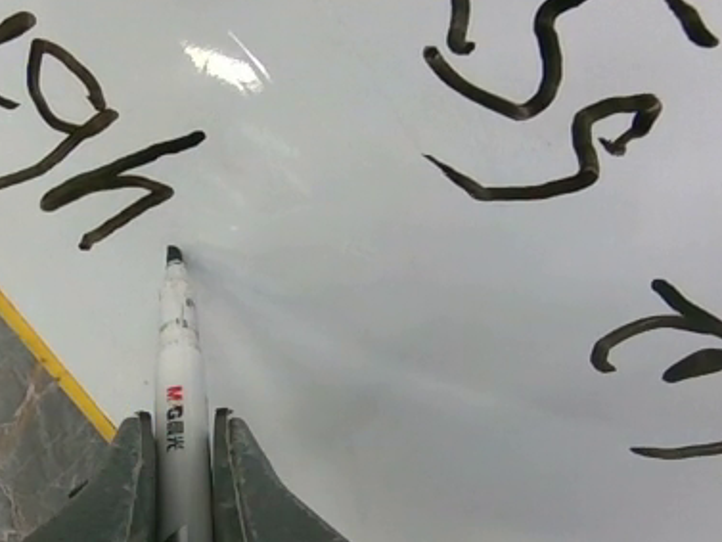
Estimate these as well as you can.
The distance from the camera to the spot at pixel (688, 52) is 14.3 centimeters.
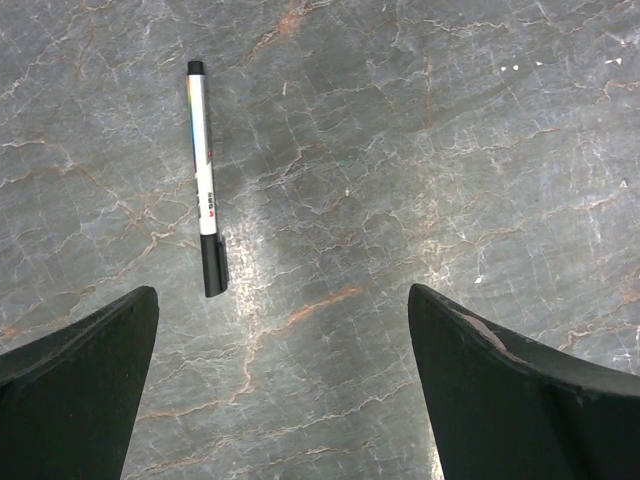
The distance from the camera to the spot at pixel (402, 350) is 30.3 centimeters.
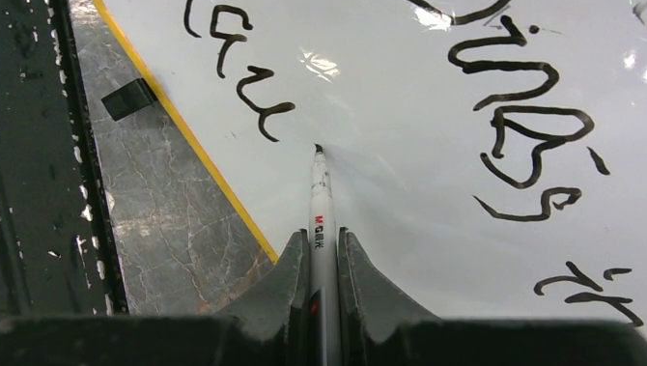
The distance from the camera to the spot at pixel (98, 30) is 22.6 centimeters.
